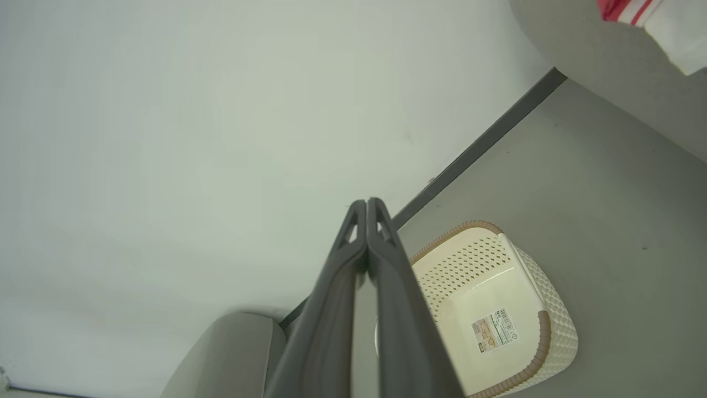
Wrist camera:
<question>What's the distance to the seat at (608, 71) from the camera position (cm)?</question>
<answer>28.1 cm.</answer>
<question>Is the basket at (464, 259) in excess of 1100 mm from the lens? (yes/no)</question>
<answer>No.</answer>
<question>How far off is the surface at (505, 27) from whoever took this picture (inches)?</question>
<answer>18.2 in.</answer>
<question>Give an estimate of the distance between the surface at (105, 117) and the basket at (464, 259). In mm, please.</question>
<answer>745 mm.</answer>
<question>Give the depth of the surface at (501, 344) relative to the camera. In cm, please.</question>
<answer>45.4 cm.</answer>
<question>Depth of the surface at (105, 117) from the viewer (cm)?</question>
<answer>52.1 cm.</answer>
